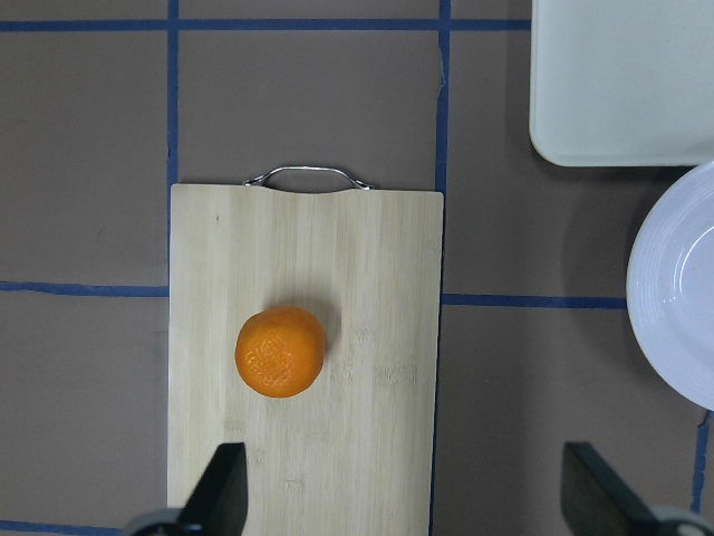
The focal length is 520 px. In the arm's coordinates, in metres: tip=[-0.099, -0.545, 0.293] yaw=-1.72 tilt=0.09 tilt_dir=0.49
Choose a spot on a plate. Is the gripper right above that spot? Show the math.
Plate: pixel (671, 268)
Where the gripper would land: (394, 320)
Gap right in the image ≈ 0.229 m
Gap up in the image ≈ 0.042 m
Image right, in the arm's axes = (cos(yaw), sin(yaw)) = (cos(-1.72), sin(-1.72)) = (-0.149, -0.989)
Image up, in the arm's axes = (-sin(yaw), cos(yaw)) = (0.989, -0.149)
Move = gap right × image right + gap up × image up = 0.229 × (-0.149, -0.989) + 0.042 × (0.989, -0.149) = (0.007, -0.233) m
Goal = tip + move = (-0.099, -0.545) + (0.007, -0.233) = (-0.092, -0.778) m
Length of the move = √(0.007² + (-0.233)²) = 0.233 m
Lined up (within 0.02 m)? 0.233 ≥ 0.02, so no
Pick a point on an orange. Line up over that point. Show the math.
Orange: pixel (281, 340)
Where the gripper would land: (394, 320)
Gap right in the image ≈ -0.086 m
Gap up in the image ≈ -0.005 m
Image right, in the arm's axes = (cos(yaw), sin(yaw)) = (cos(-1.72), sin(-1.72)) = (-0.149, -0.989)
Image up, in the arm's axes = (-sin(yaw), cos(yaw)) = (0.989, -0.149)
Move = gap right × image right + gap up × image up = -0.086 × (-0.149, -0.989) + (-0.005) × (0.989, -0.149) = (0.008, 0.086) m
Goal = tip + move = (-0.099, -0.545) + (0.008, 0.086) = (-0.091, -0.459) m
Length of the move = √(0.008² + 0.086²) = 0.086 m
Lined up before the move (within 0.02 m)? 0.086 ≥ 0.02, so no
